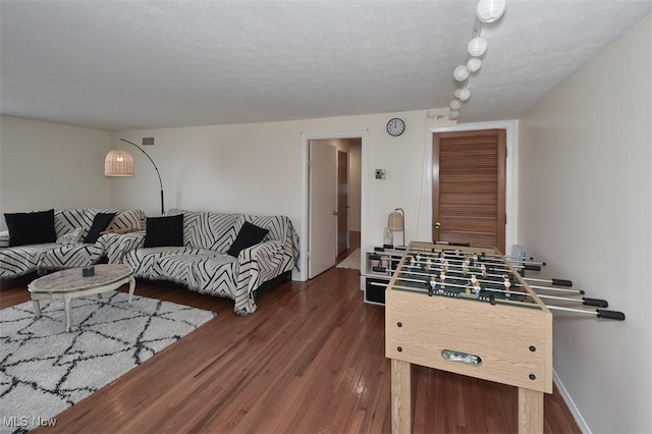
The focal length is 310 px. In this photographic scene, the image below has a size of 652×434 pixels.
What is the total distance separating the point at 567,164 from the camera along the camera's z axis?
1979 millimetres

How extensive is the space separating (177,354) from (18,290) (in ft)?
9.84

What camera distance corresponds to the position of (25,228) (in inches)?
168

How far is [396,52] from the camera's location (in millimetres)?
2115

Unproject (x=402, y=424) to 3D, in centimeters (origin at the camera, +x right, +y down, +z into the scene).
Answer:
(39, 106, 157)

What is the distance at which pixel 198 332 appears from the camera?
9.36 ft

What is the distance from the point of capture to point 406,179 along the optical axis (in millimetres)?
3773

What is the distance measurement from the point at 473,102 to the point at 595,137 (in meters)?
1.13

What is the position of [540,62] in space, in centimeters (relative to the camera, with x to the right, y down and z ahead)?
(127, -91, 181)

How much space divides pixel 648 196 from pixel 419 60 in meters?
1.59

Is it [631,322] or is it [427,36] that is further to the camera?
[427,36]

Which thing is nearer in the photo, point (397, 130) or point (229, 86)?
point (229, 86)

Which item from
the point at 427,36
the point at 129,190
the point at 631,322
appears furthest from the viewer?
the point at 129,190

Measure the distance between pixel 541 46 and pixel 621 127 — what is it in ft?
1.89

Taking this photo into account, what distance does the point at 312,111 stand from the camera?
378cm

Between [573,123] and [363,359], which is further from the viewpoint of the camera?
[363,359]

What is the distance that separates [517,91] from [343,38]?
4.67 feet

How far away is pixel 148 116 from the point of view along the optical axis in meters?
4.25

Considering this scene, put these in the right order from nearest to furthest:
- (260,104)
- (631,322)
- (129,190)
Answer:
(631,322)
(260,104)
(129,190)

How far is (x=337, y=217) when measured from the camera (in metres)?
5.60

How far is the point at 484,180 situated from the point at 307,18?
2.67 m

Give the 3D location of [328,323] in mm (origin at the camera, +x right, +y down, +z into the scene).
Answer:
(26, 1077, 3098)

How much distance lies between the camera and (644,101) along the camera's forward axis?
4.15ft
